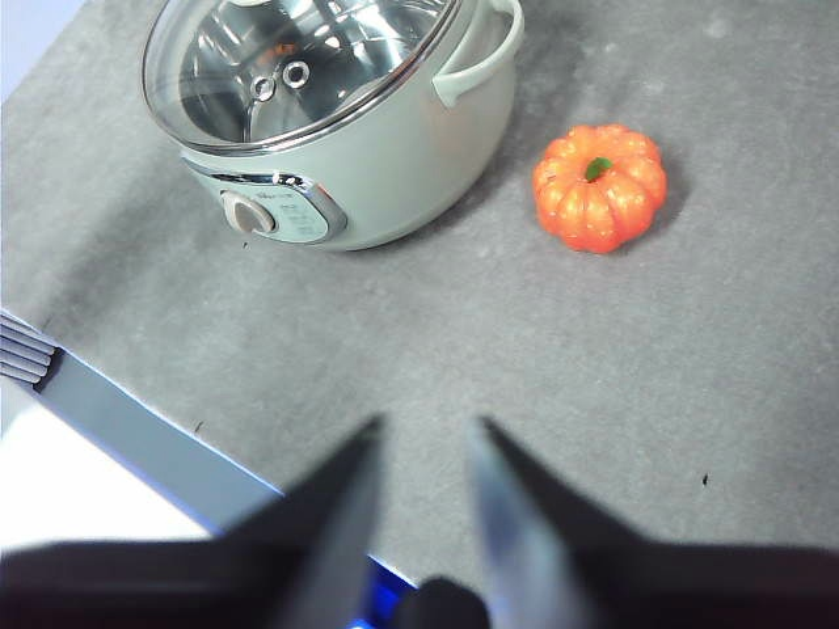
Determine how far the end effector tips are from the orange pumpkin @ column 598, row 177.
(a) 0.42m
(b) 0.64m
(c) 0.98m
(d) 0.27m
-> d
Is the lid @ column 243, row 75 still farther away than 0.5m along the line the tool tip is pointing?
(a) No
(b) Yes
-> a
How far must you still advance to be level with the pot @ column 336, row 121?
(a) 0.80m
(b) 0.13m
(c) 0.23m
(d) 0.43m
-> c
Operator question: how far should I jog the arm left/right and up/down to center on the pot @ column 336, row 121?
(a) right 0.05m / down 0.05m
(b) left 0.05m / up 0.05m
(c) right 0.05m / up 0.05m
(d) left 0.05m / down 0.05m
-> b
Does reaching the lid @ column 243, row 75 mean moving the hand left or right?
(a) left
(b) right
-> a
